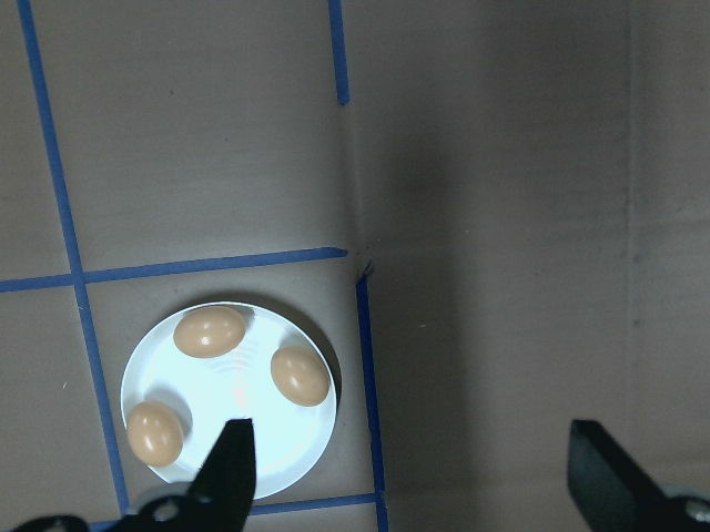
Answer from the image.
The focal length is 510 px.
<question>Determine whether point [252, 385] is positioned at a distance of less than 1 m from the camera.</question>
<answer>yep</answer>
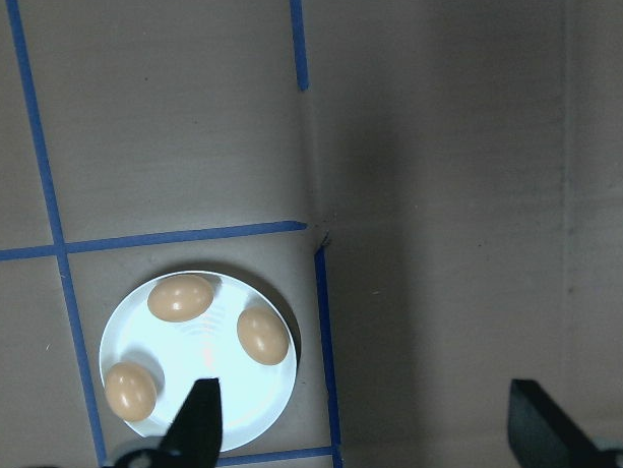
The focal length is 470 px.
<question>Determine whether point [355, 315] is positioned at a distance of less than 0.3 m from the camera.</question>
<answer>nope</answer>
